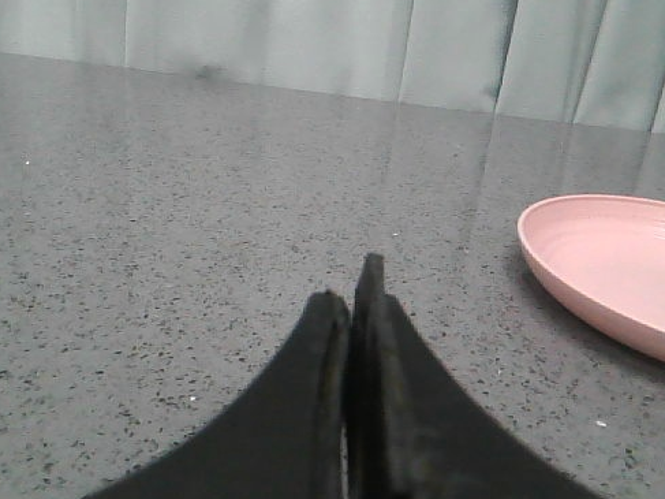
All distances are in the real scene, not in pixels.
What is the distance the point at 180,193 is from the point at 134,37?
395mm

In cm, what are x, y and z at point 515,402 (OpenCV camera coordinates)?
(7.5, 6.2, 27.8)

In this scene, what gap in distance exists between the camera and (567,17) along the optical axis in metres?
0.722

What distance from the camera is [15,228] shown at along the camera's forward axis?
1.220 feet

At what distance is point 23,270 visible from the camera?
333 millimetres

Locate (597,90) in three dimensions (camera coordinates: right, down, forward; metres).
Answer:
(0.311, -0.185, 0.764)

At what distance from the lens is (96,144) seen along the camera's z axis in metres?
0.519

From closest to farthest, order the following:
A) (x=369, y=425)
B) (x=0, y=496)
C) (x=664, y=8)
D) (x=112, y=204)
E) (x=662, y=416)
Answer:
(x=369, y=425) < (x=0, y=496) < (x=662, y=416) < (x=112, y=204) < (x=664, y=8)

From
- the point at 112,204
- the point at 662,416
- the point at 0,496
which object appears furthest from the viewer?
the point at 112,204

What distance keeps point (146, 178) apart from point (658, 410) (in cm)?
34.0

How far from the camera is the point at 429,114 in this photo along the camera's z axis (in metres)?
0.739

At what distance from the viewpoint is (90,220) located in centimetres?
39.3

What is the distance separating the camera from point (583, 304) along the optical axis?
31.5 centimetres

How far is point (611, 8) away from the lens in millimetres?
720

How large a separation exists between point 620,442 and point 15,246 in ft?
0.976

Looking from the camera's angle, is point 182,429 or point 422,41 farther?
point 422,41

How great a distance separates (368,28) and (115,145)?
13.70 inches

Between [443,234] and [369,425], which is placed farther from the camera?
[443,234]

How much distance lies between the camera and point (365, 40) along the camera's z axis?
29.48 inches

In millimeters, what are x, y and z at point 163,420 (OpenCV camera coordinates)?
(-60, 60, 248)

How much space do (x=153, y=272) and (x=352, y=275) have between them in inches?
4.05

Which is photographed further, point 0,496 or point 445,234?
point 445,234

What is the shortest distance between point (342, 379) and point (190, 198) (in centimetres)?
35.2
